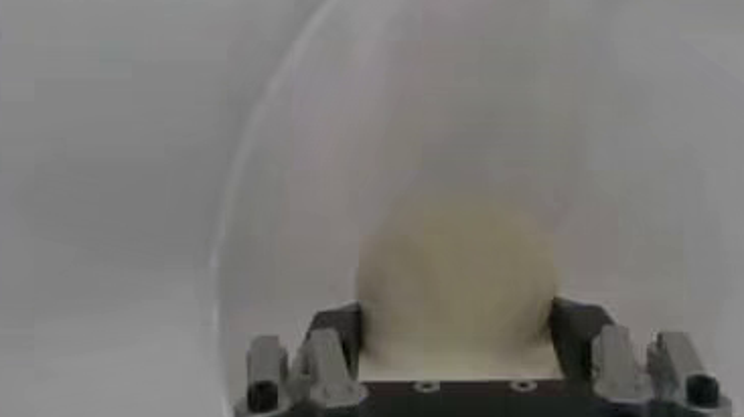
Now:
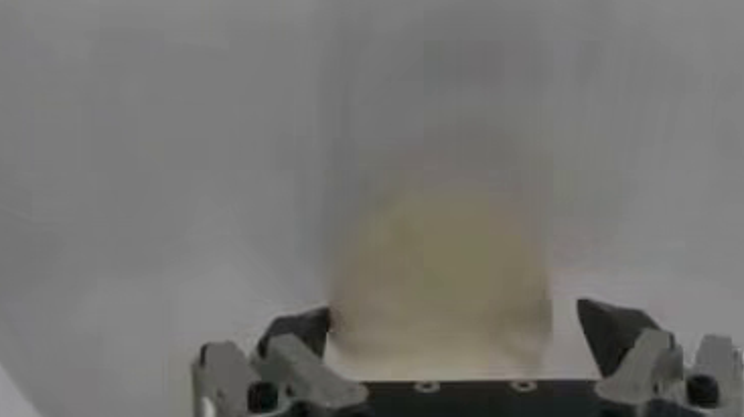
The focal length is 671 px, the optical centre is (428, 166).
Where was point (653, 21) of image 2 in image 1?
out of view
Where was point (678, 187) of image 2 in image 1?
out of view
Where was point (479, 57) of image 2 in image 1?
[661, 237]
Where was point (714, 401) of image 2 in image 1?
on the gripper
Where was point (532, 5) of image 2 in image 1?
[712, 193]
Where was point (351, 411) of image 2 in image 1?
on the gripper
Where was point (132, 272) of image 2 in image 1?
hidden
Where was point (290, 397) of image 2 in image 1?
on the gripper
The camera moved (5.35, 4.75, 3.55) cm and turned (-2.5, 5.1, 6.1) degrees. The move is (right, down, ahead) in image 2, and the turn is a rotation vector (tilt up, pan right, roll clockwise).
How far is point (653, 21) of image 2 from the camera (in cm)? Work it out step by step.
Same point in image 1: out of view, so can't triangulate
Depth ~ 25.7 cm
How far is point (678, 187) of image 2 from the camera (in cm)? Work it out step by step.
Same point in image 1: out of view, so can't triangulate
Depth ~ 26.1 cm
